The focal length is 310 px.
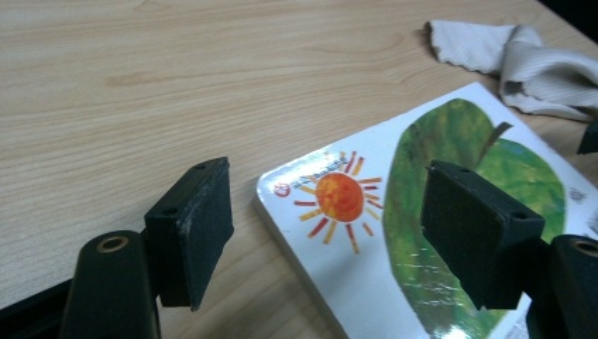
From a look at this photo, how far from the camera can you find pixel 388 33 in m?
0.244

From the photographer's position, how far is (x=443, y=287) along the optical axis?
123mm

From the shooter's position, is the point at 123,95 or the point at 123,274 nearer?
the point at 123,274

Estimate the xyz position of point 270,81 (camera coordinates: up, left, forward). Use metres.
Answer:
(0.051, 0.017, 0.175)

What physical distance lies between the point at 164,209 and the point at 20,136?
0.320 ft

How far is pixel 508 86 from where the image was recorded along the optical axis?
0.235 m

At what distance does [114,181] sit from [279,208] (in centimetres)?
6.6

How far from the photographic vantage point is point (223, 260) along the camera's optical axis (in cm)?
11.5

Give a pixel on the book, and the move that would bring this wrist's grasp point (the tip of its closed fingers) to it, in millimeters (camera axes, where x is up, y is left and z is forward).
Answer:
[404, 221], offset (-15, -37, 22)

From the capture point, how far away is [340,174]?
0.140 meters

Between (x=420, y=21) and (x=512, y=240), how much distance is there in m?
0.260

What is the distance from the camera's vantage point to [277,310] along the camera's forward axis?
0.111m

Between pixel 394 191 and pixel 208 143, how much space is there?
0.089m

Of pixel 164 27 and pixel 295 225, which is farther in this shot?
pixel 164 27

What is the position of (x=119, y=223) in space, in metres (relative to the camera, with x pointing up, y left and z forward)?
(-0.020, 0.066, 0.112)

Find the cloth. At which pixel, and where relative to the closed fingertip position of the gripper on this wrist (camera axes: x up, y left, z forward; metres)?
(521, 64), offset (0.085, -0.154, 0.110)

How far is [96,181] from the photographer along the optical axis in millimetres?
118

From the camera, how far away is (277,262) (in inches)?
4.76
